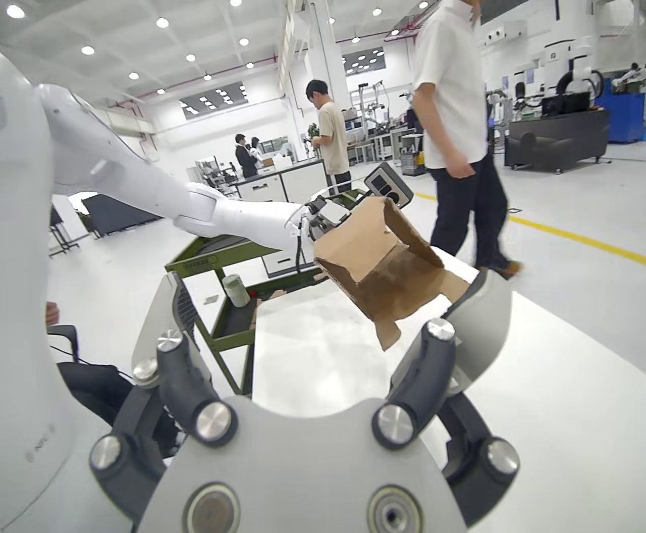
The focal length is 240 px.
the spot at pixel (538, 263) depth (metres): 1.512
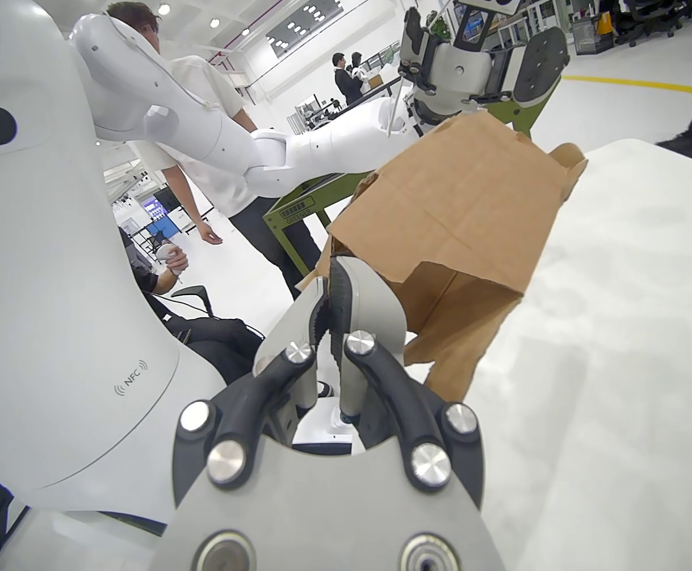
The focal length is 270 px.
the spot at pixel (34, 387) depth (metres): 0.188
